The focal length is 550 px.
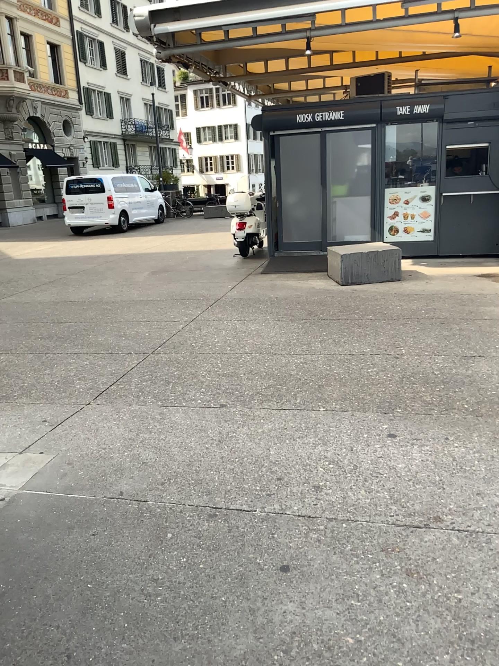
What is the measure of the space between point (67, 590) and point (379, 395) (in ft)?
7.32

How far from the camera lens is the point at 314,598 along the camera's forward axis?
1.92 metres

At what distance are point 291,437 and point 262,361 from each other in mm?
1310

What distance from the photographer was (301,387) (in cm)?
381

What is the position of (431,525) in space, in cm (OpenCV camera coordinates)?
(75, 82, 226)

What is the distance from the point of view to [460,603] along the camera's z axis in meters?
1.86

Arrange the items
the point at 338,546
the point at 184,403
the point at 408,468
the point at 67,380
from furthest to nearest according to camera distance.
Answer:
the point at 67,380 → the point at 184,403 → the point at 408,468 → the point at 338,546

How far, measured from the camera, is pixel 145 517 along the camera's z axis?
2.43m

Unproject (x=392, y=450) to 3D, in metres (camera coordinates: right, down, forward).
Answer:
(0.75, 0.65, 2.88)

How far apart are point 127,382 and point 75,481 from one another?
55.7 inches

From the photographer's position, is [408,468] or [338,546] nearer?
[338,546]

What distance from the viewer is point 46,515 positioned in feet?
8.16

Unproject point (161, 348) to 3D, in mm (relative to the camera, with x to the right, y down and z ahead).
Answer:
(-767, 201, 4863)

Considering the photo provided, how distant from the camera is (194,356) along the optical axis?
4602mm

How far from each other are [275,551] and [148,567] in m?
0.49

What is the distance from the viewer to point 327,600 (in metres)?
1.91

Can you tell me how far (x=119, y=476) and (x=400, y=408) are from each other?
5.56 ft

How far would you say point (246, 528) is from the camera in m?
2.32

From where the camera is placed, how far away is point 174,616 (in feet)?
6.15

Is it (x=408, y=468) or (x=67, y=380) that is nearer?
(x=408, y=468)

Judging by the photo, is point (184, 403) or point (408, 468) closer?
point (408, 468)

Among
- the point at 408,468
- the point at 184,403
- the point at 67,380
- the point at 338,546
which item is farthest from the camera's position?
the point at 67,380

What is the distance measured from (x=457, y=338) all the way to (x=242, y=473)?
103 inches
